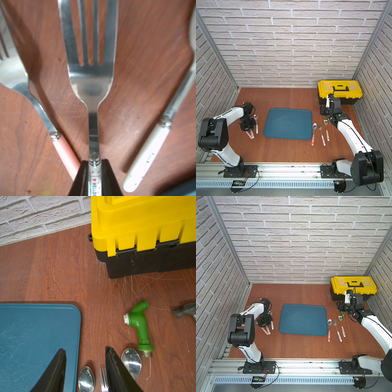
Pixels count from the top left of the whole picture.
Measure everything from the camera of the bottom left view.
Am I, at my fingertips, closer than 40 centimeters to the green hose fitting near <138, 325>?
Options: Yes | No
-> Yes
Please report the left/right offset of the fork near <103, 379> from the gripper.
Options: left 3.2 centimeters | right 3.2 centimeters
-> right 3.2 centimeters
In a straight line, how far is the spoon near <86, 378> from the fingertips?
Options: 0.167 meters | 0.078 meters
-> 0.167 meters
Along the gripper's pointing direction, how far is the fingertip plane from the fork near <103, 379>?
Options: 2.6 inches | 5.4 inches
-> 2.6 inches
